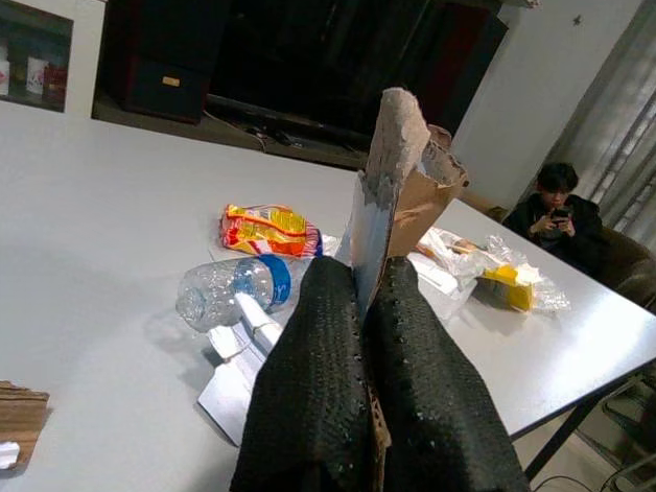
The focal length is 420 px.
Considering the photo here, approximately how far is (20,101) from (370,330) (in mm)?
1265

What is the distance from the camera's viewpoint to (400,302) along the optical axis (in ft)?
0.24

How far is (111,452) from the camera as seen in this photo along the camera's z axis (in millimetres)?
227

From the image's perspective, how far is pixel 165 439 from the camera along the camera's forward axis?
0.811ft

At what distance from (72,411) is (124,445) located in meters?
0.04

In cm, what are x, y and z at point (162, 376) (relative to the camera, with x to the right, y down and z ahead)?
(-11.3, 8.9, 28.7)

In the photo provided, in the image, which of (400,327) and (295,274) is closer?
(400,327)

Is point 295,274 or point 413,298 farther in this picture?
point 295,274

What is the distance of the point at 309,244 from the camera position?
50.4 cm

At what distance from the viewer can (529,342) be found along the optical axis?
551mm

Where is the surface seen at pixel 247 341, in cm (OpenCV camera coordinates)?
(-6.1, 7.2, 31.8)

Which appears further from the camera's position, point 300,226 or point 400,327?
point 300,226

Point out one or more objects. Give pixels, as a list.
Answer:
- seated person [561, 218]

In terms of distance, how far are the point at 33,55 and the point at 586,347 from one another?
1.29 meters

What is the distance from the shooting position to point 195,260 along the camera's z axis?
0.43 metres

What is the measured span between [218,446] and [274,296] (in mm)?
142

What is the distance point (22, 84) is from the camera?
1.00 meters

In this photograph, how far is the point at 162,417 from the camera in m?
0.26
